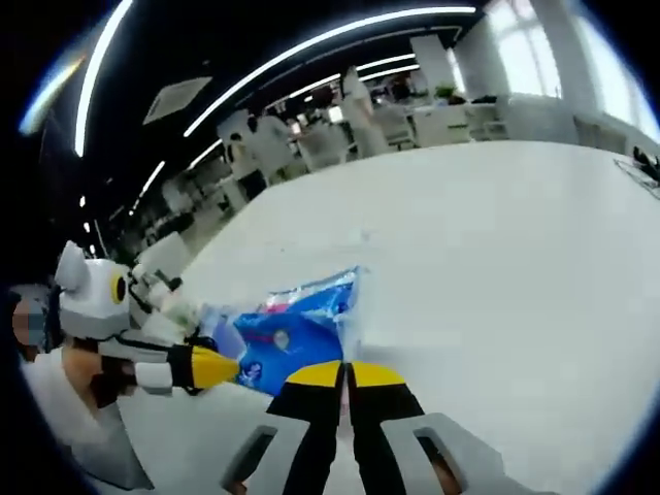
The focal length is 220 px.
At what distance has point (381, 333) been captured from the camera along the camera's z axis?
0.235 metres

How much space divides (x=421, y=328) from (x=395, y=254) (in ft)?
0.457

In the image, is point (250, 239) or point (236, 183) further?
point (236, 183)

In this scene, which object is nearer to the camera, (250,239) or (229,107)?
(250,239)

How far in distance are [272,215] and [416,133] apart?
257.7 centimetres

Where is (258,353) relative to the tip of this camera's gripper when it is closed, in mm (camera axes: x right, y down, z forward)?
(-86, 32, 47)

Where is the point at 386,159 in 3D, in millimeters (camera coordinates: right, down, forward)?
(172, -372, 757)

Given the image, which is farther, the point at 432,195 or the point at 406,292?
the point at 432,195

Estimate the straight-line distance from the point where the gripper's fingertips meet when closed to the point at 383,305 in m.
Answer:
0.144

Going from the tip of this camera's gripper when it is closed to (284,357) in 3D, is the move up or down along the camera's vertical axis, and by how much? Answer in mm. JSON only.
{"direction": "down", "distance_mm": 26}

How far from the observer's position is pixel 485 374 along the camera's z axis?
5.90 inches

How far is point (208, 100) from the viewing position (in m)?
2.702

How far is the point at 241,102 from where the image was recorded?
3448mm

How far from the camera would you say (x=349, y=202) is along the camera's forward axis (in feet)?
1.795

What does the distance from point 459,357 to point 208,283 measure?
1.875 ft

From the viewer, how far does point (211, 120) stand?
11.084 ft

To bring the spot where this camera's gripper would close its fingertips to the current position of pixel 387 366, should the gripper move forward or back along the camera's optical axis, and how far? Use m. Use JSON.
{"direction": "forward", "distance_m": 0.073}

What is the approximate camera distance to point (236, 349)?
0.270 metres

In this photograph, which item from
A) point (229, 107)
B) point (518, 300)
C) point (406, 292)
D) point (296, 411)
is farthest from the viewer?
point (229, 107)

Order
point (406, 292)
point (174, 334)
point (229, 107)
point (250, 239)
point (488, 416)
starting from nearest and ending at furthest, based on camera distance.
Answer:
1. point (488, 416)
2. point (406, 292)
3. point (174, 334)
4. point (250, 239)
5. point (229, 107)

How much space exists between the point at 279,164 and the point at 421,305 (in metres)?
2.864

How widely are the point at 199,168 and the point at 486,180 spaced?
201.16 inches

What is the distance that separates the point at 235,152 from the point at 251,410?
3.362 m

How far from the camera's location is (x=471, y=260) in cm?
26.2

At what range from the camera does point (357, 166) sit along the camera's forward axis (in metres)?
0.805

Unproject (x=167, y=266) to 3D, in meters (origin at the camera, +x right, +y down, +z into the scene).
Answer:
(-1.525, 0.081, 1.477)

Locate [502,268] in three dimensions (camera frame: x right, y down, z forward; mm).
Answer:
(211, 15, 228)
